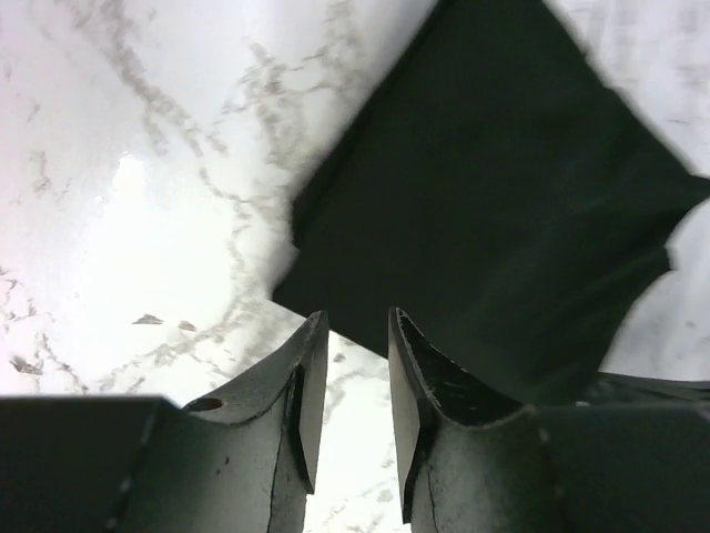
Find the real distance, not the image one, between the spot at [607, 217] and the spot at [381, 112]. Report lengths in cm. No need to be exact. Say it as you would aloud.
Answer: Seventeen centimetres
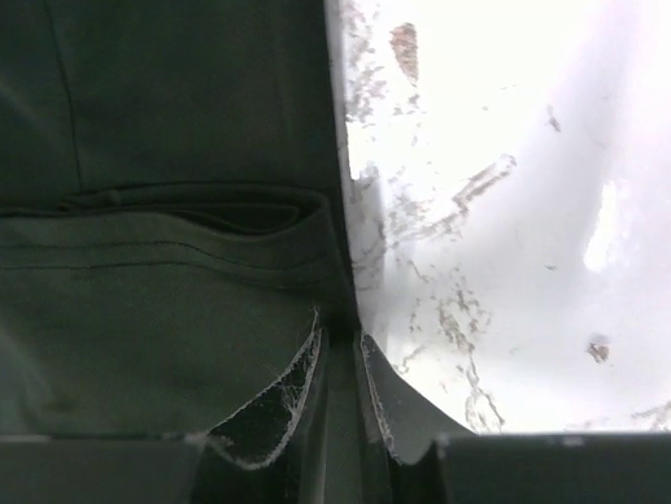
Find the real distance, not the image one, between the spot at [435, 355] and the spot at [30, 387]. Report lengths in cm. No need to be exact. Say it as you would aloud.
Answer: Seventeen centimetres
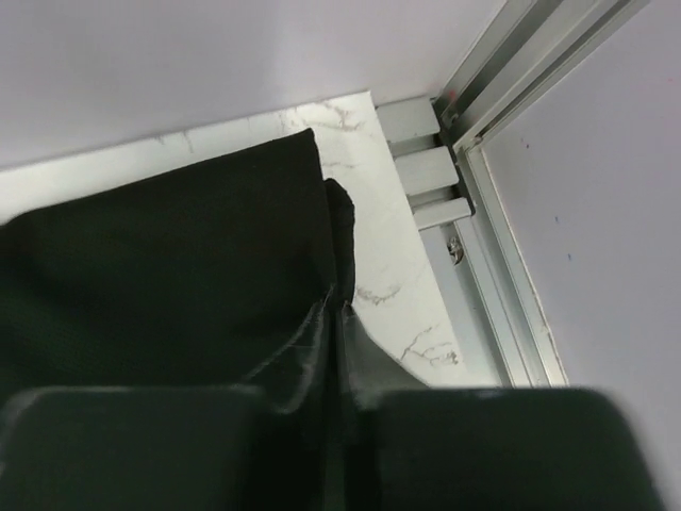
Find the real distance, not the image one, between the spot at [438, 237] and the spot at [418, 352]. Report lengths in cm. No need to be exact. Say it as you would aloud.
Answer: Six centimetres
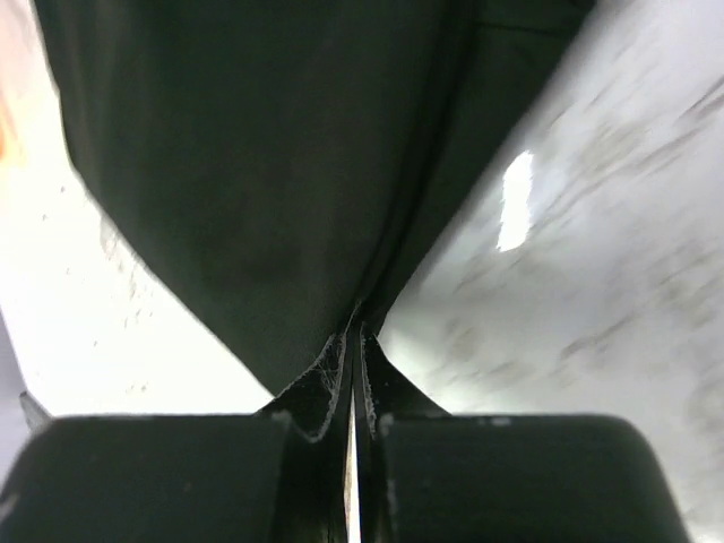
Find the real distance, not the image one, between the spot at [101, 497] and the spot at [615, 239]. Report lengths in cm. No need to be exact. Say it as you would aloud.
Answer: Eleven centimetres
